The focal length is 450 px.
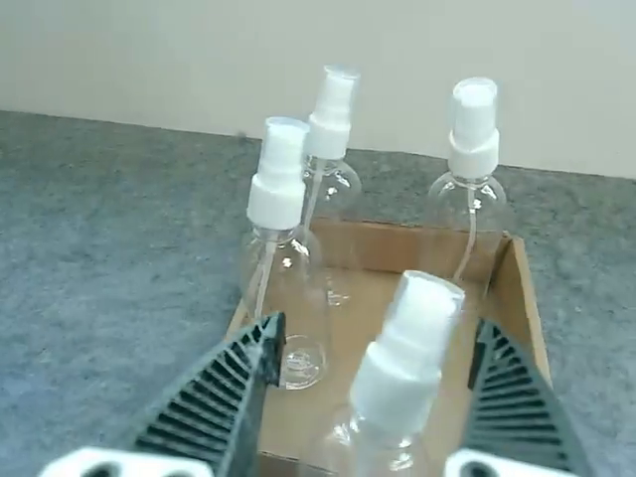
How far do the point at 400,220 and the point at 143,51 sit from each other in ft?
1.012

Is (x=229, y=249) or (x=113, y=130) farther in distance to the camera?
(x=113, y=130)

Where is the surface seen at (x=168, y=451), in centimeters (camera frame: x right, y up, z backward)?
(-2.9, -3.8, -8.0)

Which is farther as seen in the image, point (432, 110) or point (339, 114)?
point (432, 110)

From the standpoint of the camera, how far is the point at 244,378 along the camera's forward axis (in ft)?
0.338

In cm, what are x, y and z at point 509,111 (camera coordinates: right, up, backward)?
(15.3, 10.8, -38.4)

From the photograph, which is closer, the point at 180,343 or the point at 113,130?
the point at 180,343

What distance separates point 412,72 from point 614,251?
21.1 cm

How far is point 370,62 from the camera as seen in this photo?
1.280 feet

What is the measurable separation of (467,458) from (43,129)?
1.866ft

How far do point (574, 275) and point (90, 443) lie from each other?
30.7cm

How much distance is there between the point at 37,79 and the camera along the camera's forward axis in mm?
505

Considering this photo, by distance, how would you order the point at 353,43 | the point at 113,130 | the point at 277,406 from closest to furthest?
the point at 277,406
the point at 353,43
the point at 113,130

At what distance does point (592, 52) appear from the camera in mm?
339

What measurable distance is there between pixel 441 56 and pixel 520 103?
0.077 metres

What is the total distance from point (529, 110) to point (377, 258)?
0.195 meters

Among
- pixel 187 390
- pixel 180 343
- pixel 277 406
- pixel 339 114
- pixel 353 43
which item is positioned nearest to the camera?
pixel 187 390

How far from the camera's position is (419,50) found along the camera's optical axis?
37.3 cm

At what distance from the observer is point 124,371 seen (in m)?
0.263

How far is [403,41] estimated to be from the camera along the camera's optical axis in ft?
1.221

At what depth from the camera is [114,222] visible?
1.215ft

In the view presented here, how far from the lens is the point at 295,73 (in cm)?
41.5

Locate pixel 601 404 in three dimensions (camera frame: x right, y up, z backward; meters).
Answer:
(0.142, -0.087, -0.234)
